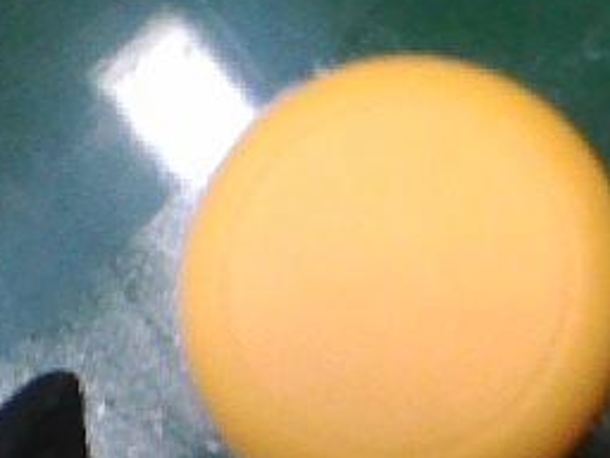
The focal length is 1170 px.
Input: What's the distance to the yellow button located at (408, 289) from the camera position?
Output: It's roughly 9.5cm from the lens.
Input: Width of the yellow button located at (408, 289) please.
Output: 3.9cm, roughly.
